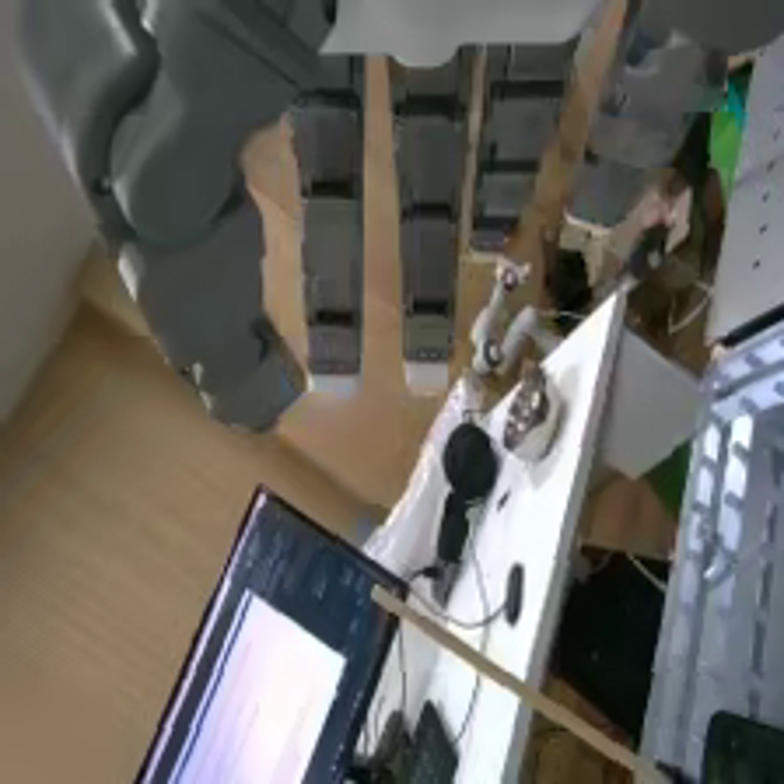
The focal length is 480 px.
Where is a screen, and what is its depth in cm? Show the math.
Location: (264, 673)
Edge pixels: (198, 635), (366, 705)
Size in pixels = √((366 − 198)² + (705 − 635)²) = 182 px
Physical size ≈ 32.0 cm
Depth = focal length × physical size ÷ size in pixels = 480 × 32.0 ÷ 182 = 84.4 cm
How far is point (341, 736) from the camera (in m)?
0.830
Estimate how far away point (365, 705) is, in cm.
84.0
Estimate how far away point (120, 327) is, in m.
2.561
